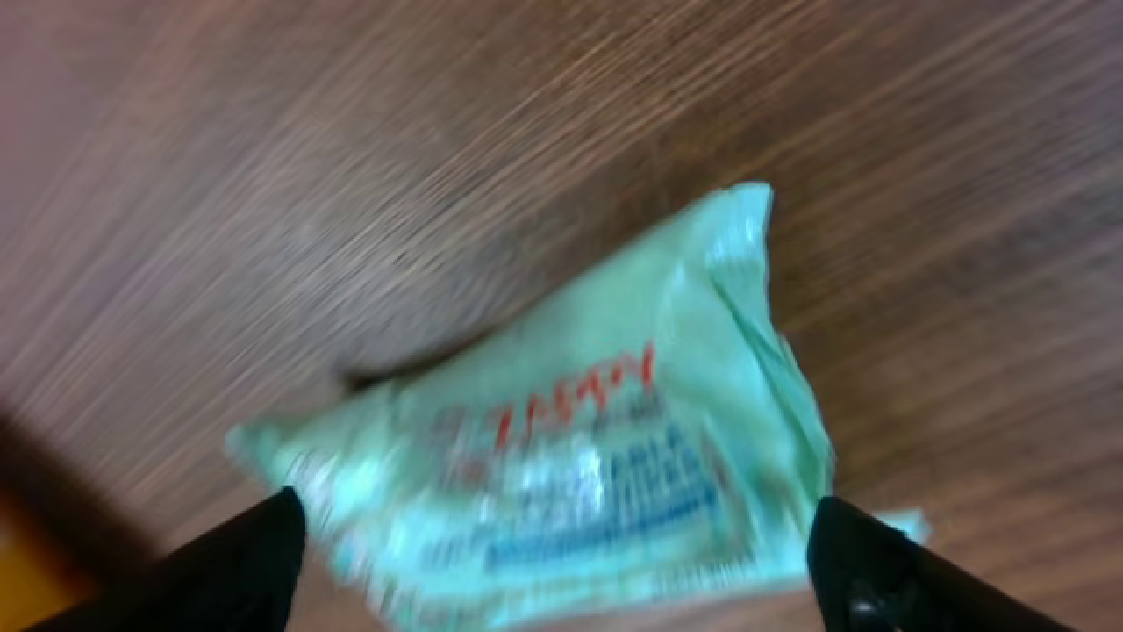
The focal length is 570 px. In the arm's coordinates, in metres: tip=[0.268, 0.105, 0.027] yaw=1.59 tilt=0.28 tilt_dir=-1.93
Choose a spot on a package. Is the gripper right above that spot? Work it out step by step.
Package: pixel (583, 474)
Where the gripper would land: (584, 450)
Gap right in the picture: about 0.000 m
Gap up in the picture: about -0.005 m
Picture right, in the arm's axes = (cos(yaw), sin(yaw)) = (cos(1.59), sin(1.59)) = (-0.019, 1.000)
Picture up, in the arm's axes = (-sin(yaw), cos(yaw)) = (-1.000, -0.019)
Move = gap right * picture right + gap up * picture up = 0.000 * (-0.019, 1.000) + (-0.005) * (-1.000, -0.019) = (0.005, 0.000) m
Goal = tip + move = (0.268, 0.105) + (0.005, 0.000) = (0.273, 0.105) m
Distance to move = sqrt(0.005^2 + 0.000^2) = 0.005 m
Lined up (within 0.02 m)? 0.005 < 0.02, so yes
